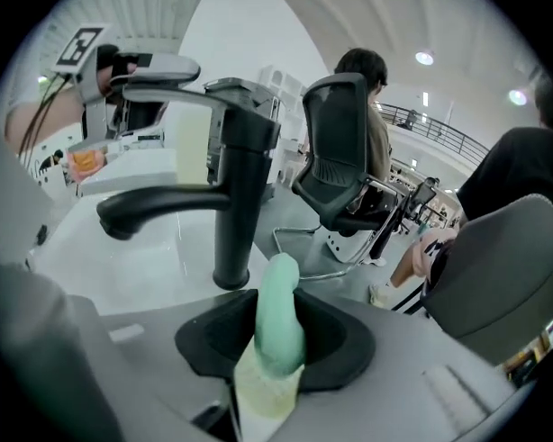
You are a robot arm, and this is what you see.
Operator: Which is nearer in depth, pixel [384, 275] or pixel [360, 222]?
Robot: Pixel [360, 222].
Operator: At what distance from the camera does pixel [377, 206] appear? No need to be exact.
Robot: 66 cm.
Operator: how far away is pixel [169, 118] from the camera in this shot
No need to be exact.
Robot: 79 cm.
